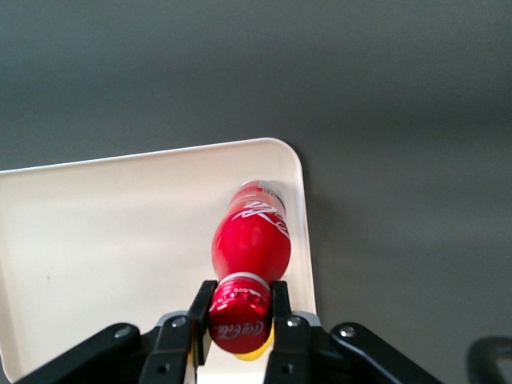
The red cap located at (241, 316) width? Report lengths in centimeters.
2.5 cm

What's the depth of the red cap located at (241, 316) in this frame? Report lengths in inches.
About 4.8 in from the camera.

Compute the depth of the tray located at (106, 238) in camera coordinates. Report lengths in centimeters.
Depth: 34.3 cm.

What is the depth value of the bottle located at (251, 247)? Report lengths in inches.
About 6.3 in from the camera.

